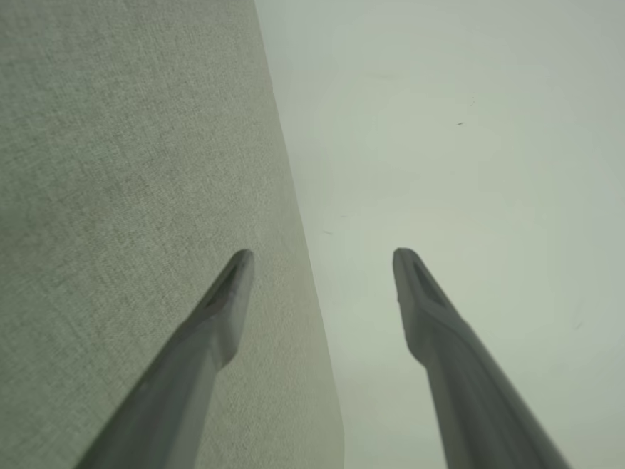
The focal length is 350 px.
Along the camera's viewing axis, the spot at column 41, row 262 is 12 cm out.
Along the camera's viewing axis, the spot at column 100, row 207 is 15 cm out.
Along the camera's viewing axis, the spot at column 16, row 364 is 11 cm out.
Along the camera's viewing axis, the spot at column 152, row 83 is 18 cm out.
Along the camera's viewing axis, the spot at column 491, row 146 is 57 cm out.
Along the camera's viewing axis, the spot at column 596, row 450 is 86 cm out.
